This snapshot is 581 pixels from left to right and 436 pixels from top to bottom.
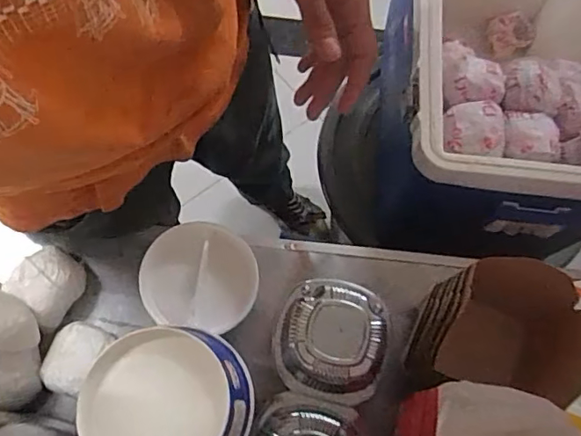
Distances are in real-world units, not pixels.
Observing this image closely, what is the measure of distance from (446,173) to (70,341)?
0.45 m

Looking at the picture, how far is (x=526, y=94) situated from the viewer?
0.65 meters

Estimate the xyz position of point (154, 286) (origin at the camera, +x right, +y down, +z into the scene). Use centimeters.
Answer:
(-15.1, 7.6, 58.9)

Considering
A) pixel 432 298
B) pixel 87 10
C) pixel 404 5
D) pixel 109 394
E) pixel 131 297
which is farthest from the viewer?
pixel 404 5

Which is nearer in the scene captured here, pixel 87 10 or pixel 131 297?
pixel 87 10

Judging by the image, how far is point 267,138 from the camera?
902mm

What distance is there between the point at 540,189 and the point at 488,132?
86mm

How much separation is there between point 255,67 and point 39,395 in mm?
455

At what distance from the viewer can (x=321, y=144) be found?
100.6cm

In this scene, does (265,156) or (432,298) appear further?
(265,156)

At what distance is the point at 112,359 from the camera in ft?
1.27

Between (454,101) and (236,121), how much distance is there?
11.06 inches

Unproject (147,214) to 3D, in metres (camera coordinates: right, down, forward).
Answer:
(-0.182, -0.005, 0.674)

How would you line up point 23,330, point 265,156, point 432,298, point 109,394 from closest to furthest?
1. point 109,394
2. point 432,298
3. point 23,330
4. point 265,156

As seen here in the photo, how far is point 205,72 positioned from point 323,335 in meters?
0.29

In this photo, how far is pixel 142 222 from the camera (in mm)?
672

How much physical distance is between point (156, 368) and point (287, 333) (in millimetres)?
207

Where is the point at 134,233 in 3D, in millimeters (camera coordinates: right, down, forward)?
(-198, 19, 673)

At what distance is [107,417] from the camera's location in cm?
37.0

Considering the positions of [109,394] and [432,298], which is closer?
[109,394]

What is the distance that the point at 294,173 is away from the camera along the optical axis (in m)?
1.53

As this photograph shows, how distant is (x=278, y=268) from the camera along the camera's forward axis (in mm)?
662

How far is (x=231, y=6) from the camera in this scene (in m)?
0.50
